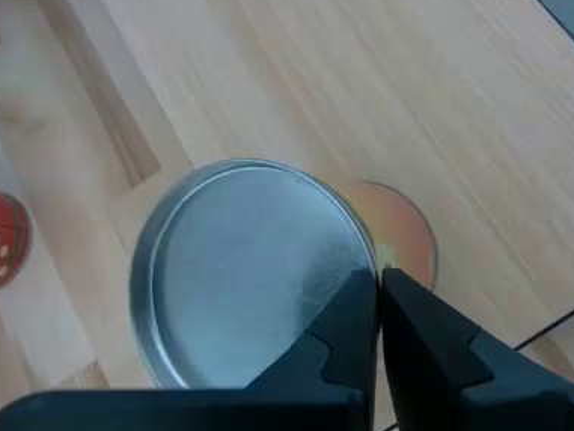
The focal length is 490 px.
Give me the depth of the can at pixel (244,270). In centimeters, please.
13 centimeters
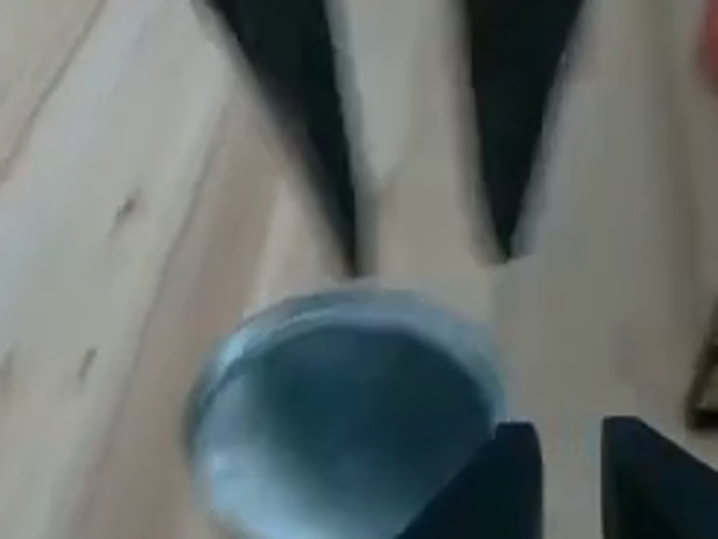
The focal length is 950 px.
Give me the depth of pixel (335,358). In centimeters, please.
21 centimeters
